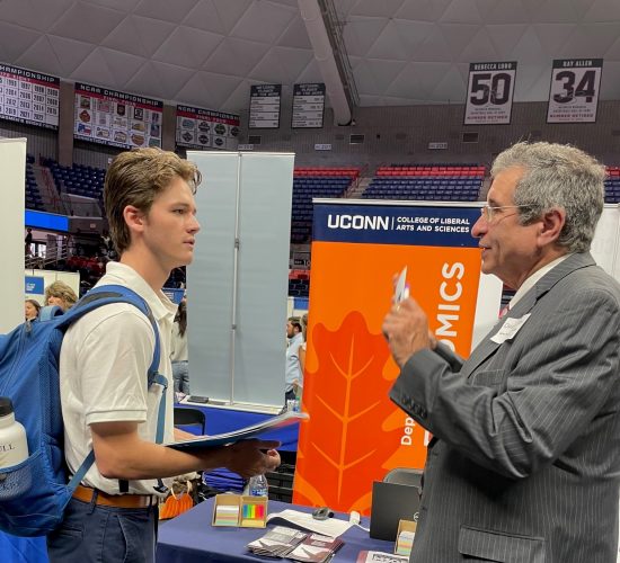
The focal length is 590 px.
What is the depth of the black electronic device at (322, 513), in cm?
245.7
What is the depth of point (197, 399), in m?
4.664
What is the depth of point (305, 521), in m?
2.369
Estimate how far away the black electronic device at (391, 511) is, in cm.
223.0
